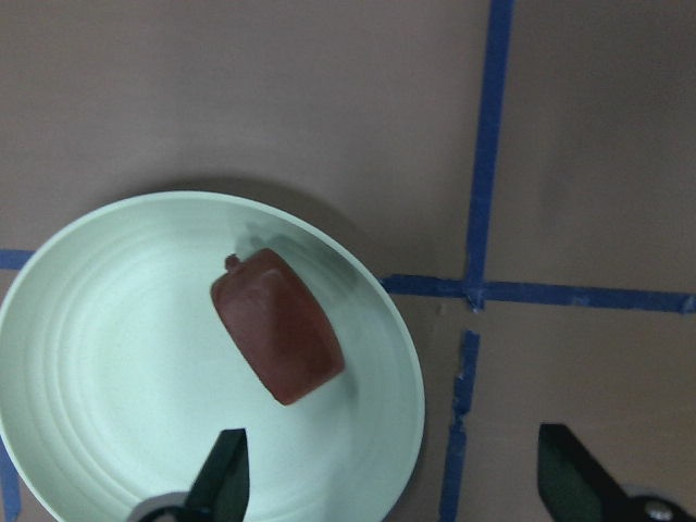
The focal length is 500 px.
Am I, at my fingertips, closer than 50 millimetres to the bun seen at [277, 339]? Yes or no?
No.
